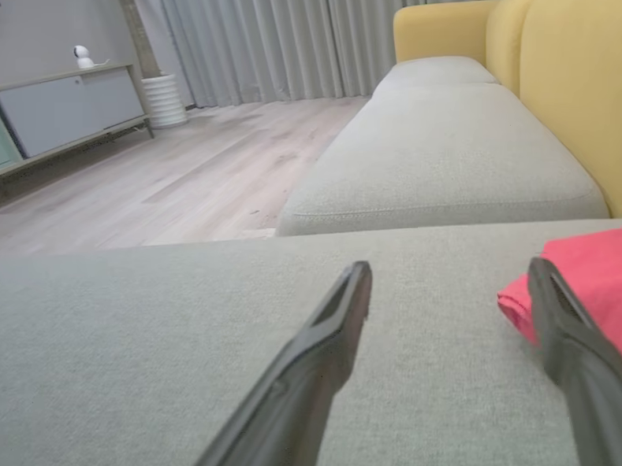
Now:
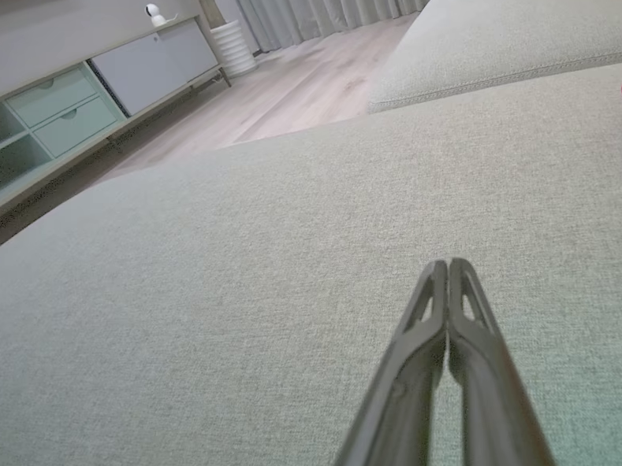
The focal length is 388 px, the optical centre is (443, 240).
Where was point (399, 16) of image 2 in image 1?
[343, 96]
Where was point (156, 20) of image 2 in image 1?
[83, 63]
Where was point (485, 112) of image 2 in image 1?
[382, 276]
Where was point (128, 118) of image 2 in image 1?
[24, 159]
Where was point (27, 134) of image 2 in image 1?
out of view
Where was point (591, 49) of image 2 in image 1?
[498, 195]
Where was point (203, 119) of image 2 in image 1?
[113, 169]
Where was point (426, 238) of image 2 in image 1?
hidden
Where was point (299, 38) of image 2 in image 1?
[239, 100]
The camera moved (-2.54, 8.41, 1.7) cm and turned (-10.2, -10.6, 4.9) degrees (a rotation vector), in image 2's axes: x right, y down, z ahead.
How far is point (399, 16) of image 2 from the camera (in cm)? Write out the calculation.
Match in image 1: (343, 96)
Lens distortion: small
With the camera's turn undone = (343, 96) rotated by (10.2, 10.6, -4.9) degrees = (396, 24)
Shift in y = 24 - 16 = 8 px, too small to triangulate
Estimated depth: about 340.1 cm
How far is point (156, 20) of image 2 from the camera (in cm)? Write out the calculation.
Match in image 1: (83, 63)
Lens distortion: too large to triangulate
Estimated depth: about 240.5 cm
